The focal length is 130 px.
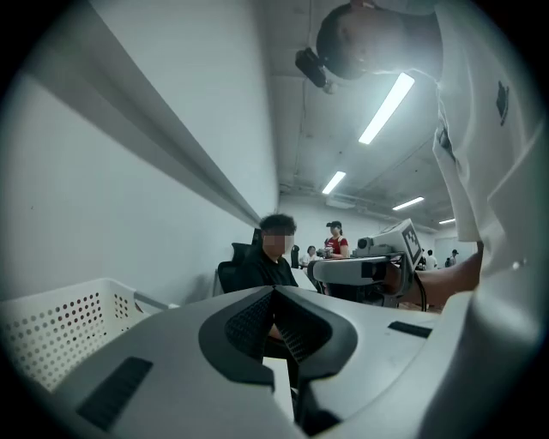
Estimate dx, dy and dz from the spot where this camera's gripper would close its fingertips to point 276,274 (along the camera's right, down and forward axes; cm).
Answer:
(-1.3, 26.9, 62.3)

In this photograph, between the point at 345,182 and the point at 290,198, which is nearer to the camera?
the point at 345,182

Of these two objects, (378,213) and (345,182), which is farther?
(378,213)

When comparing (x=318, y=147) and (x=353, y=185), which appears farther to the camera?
(x=353, y=185)

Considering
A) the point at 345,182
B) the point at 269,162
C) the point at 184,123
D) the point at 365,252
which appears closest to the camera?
the point at 365,252

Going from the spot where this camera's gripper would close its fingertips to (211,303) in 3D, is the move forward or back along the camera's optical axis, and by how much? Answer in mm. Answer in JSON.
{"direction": "back", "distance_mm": 40}

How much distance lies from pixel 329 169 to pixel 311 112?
1.92 metres

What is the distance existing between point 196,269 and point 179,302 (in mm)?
265

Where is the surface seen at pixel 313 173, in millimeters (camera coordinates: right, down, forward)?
(1157, -1511, 3953)

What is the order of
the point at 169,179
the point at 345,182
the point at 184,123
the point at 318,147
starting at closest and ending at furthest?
the point at 184,123 < the point at 169,179 < the point at 318,147 < the point at 345,182

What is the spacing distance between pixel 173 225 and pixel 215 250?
0.58 metres

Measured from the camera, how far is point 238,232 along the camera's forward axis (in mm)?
1663

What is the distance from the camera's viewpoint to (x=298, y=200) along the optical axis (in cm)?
534.6

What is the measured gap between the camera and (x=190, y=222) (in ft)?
2.46

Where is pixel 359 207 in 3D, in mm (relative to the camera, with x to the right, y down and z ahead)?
(3418, -523, 4851)

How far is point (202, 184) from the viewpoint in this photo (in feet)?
2.64

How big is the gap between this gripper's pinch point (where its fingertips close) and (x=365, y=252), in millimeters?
163

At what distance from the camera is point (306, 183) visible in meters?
4.63

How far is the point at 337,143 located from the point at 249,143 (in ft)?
7.92

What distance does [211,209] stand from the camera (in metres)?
0.97

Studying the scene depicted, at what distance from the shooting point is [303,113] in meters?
2.02

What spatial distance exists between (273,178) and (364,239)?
9.990 ft

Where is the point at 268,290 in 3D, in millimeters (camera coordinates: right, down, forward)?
(-8, 57, 98)

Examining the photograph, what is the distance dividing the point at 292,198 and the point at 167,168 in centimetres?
503.5

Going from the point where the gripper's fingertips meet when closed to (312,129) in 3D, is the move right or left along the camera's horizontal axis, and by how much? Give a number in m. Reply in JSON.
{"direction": "right", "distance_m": 0.741}

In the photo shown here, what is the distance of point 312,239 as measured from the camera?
16.176ft

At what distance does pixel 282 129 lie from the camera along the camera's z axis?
8.052 feet
